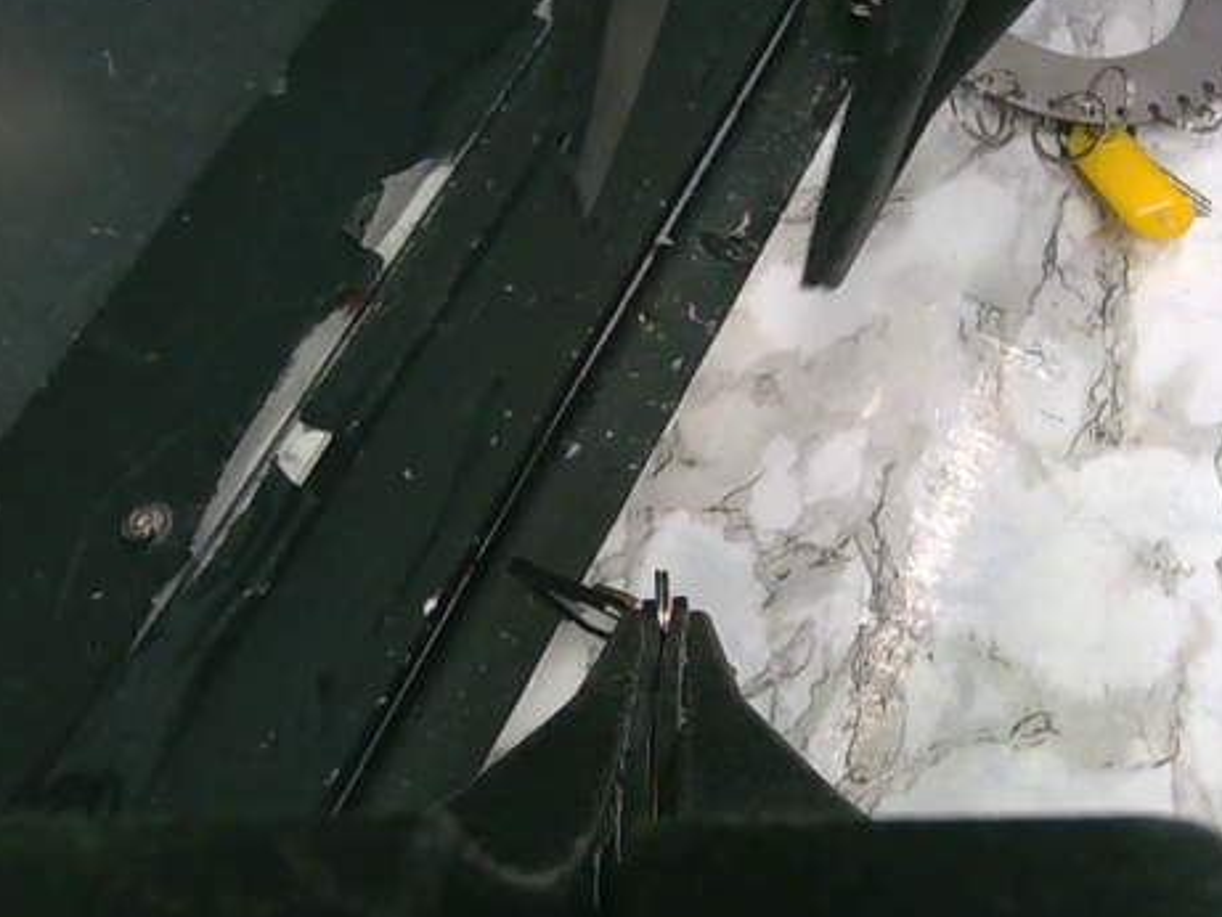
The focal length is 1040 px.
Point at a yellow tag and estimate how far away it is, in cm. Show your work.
Position in the image: (1154, 202)
Edges: (1074, 130), (1185, 231)
Size in the image = sqrt((1185 - 1074)**2 + (231 - 130)**2) = 150 px
True size ~ 4.9 cm
Depth = focal length * true size / size in the image = 1040 * 4.9 / 150 = 34.0 cm
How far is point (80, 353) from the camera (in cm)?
27.8
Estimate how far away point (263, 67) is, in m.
0.311
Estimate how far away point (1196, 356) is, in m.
0.312
